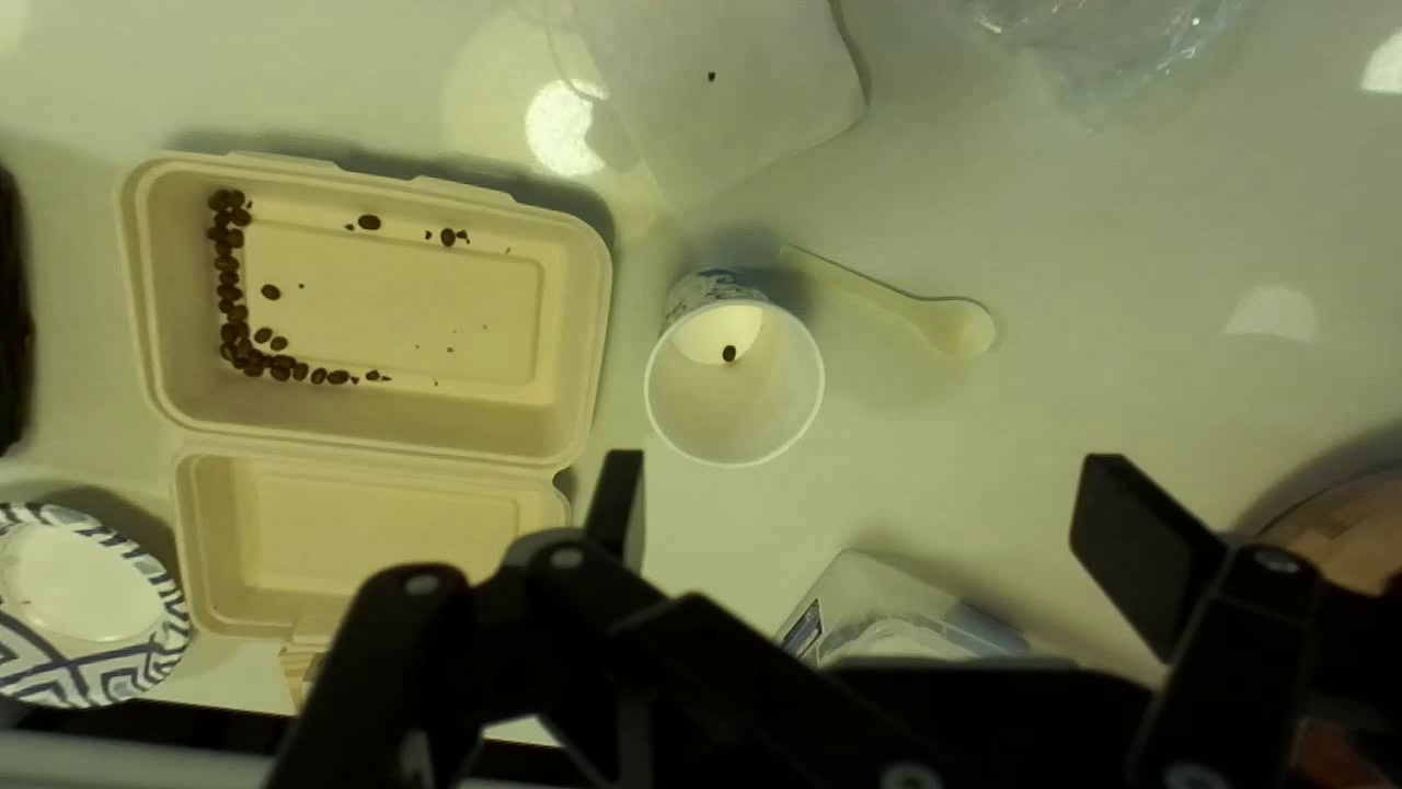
Prompt: Can the camera see the pale spoon right now?
Response: Yes

Prompt: Locate the cup and estimate the distance from the camera (centimetres). Not visible? Then just say "n/a".
Response: (x=756, y=410), 44 centimeters

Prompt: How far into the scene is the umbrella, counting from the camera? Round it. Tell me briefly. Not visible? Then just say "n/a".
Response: n/a

